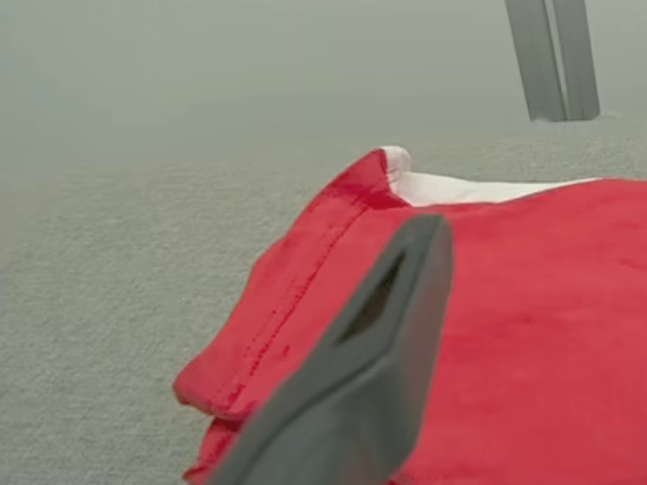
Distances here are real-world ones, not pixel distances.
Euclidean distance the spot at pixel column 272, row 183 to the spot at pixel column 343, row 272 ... 22 cm
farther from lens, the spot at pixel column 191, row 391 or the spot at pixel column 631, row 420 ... the spot at pixel column 191, row 391
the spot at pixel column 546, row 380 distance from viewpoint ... 24 cm
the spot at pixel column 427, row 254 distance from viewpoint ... 10 cm
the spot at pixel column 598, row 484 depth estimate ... 21 cm
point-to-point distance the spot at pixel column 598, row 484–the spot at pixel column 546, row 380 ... 4 cm
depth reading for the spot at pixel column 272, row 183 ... 51 cm
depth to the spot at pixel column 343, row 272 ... 30 cm
